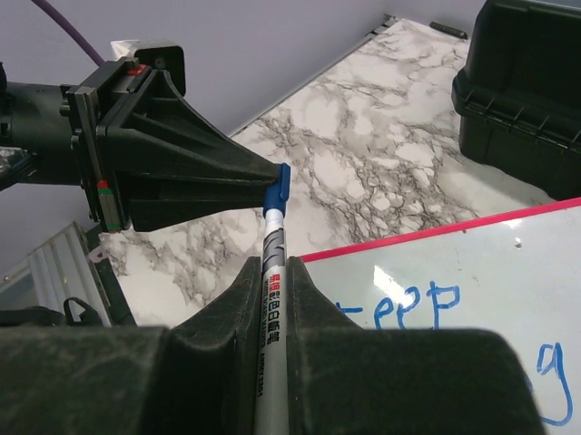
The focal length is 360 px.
farther target (the spot at (339, 178), the spot at (525, 141)) = The spot at (339, 178)
farther target (the spot at (33, 202), the spot at (464, 366)) = The spot at (33, 202)
farther target (the spot at (191, 235), the spot at (414, 246)) = The spot at (191, 235)
